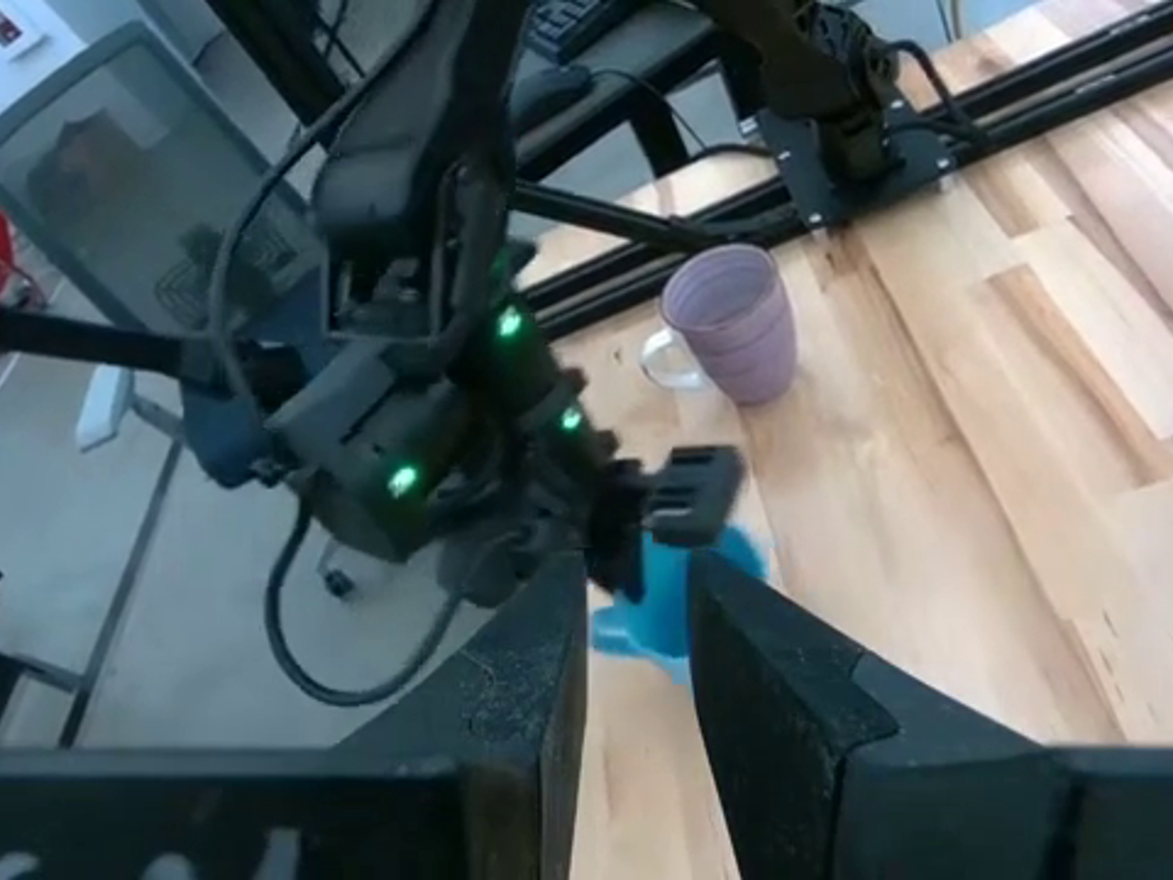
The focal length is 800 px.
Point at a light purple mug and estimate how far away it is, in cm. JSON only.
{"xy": [724, 297], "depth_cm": 58.2}
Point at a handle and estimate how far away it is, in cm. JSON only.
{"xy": [680, 380], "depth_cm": 61.0}
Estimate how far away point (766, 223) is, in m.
0.709
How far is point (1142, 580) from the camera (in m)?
0.424
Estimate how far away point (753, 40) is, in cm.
56.7
